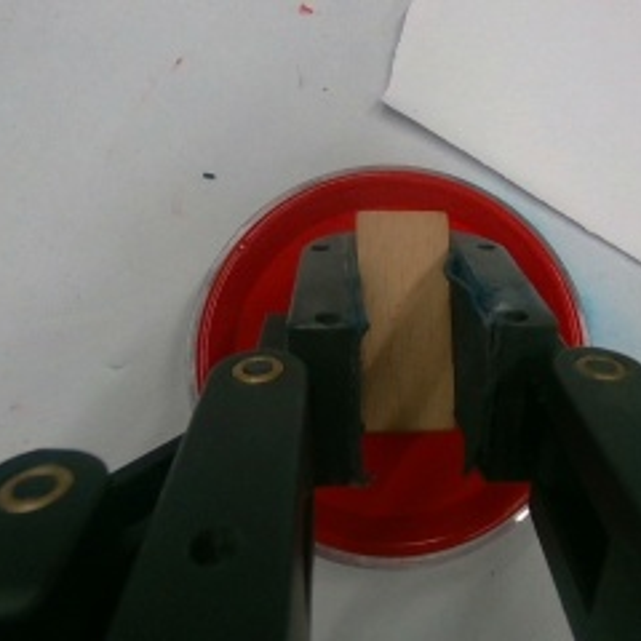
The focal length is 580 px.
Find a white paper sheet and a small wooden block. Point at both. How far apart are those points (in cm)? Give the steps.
White paper sheet: pixel (583, 92), depth ≈ 14.1 cm
Small wooden block: pixel (401, 236), depth ≈ 9.2 cm
Gap in the image plane ≈ 6.3 cm
Depth gap = 14.1 - 9.2 = 4.9 cm
Total distance = sqrt(gap in the image plane^2 + depth gap^2) = sqrt(6.3^2 + 4.9^2) = 8.0 cm
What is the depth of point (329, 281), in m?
0.089
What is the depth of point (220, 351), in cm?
11.1
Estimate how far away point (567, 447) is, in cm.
7.2
